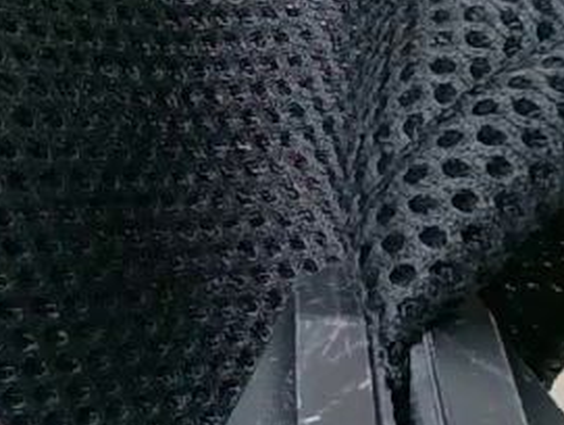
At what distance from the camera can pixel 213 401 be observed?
0.099 meters

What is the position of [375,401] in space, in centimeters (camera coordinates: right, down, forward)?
(0.8, 1.5, 6.6)

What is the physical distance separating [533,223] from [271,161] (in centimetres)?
4.5

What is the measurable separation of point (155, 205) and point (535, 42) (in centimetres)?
4.9

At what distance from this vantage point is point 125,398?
0.310 ft

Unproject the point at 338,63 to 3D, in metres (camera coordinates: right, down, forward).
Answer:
(0.008, -0.021, 0.115)

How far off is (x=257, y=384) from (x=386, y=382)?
1.1cm

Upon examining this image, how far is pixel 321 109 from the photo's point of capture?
11.3cm

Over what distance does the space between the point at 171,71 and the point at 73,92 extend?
0.015 meters

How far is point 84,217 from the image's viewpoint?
9.8 cm

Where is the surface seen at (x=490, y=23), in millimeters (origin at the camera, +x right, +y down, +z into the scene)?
(22, -20, 87)

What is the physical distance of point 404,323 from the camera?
70 mm

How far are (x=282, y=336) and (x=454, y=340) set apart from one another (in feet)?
0.049

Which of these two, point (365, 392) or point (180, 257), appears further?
point (180, 257)

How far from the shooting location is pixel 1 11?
0.098 metres

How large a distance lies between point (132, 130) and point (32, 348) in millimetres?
30

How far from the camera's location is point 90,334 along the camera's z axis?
0.095m

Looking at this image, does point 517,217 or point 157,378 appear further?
point 157,378

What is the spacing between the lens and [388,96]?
3.48 inches

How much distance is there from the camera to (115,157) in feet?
0.335

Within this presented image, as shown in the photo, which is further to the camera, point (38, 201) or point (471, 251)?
point (38, 201)
